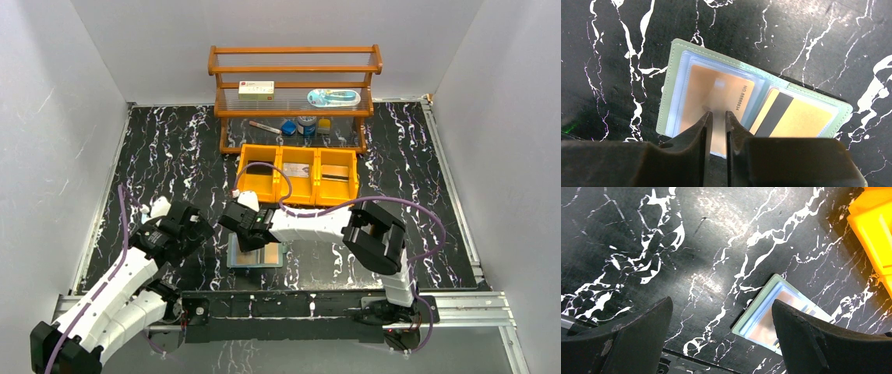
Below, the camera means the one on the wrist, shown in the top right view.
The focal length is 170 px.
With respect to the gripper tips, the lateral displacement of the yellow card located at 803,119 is 7.5cm to the right.
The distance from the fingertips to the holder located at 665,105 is 5.7cm.
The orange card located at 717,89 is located 2.2cm from the end effector's fingertips.
